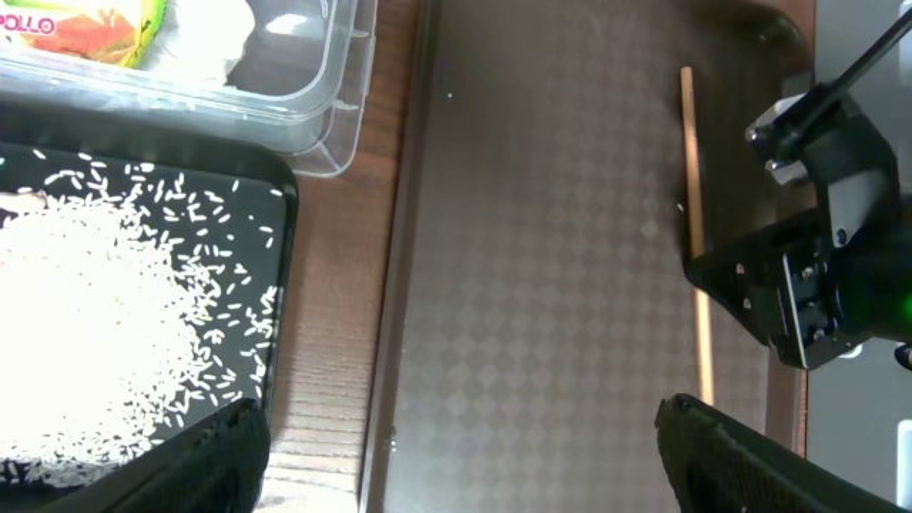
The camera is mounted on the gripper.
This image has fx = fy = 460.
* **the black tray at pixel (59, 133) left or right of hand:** left
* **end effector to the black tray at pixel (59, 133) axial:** 16.1 cm
